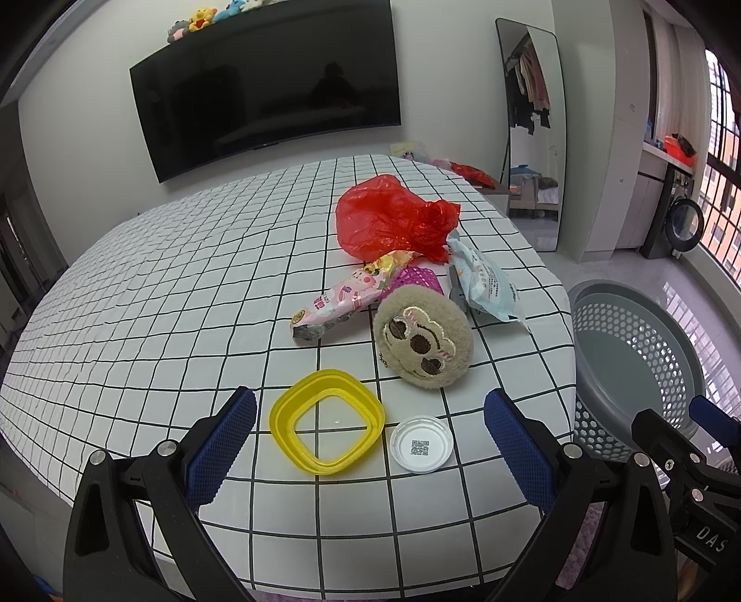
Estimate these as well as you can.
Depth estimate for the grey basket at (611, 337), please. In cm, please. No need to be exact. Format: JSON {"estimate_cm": 34}
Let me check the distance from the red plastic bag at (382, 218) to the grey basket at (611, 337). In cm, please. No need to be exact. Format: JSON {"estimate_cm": 41}
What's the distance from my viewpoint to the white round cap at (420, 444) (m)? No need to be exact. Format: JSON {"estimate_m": 0.17}
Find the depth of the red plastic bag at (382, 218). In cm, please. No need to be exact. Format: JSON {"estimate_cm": 29}
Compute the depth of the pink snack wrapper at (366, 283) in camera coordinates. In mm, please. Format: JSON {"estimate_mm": 233}
